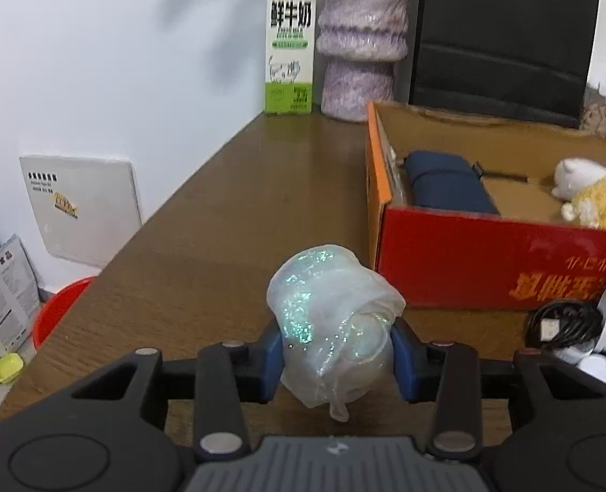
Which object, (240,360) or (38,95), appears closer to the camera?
(240,360)

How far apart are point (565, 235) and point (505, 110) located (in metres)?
0.38

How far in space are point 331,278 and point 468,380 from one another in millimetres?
70

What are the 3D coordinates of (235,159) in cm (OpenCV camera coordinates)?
(-7.7, -9.6, 43.7)

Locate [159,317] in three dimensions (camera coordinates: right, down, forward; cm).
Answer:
(-9.0, 4.5, 23.6)

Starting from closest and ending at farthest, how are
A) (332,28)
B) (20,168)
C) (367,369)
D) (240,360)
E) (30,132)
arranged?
(240,360), (367,369), (332,28), (30,132), (20,168)

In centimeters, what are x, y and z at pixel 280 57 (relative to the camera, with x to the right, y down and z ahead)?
(-3.8, -27.5, 54.2)

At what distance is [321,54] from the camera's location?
56.2 cm

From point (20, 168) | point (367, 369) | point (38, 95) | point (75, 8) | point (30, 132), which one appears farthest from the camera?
point (20, 168)

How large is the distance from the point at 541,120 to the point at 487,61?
0.394ft

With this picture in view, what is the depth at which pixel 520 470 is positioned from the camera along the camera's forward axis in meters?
0.05

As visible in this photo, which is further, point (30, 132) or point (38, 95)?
point (30, 132)

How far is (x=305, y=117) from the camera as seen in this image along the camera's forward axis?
0.58 meters

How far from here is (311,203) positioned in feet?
1.17

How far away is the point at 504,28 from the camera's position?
17.09 inches

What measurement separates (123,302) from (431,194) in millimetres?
246

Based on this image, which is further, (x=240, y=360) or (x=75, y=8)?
(x=75, y=8)

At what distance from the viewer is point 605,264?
0.20 metres

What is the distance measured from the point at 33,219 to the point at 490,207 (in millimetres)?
1223

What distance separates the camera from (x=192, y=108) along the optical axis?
2.386 feet

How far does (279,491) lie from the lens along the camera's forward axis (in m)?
0.05

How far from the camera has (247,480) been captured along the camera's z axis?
5.1 cm
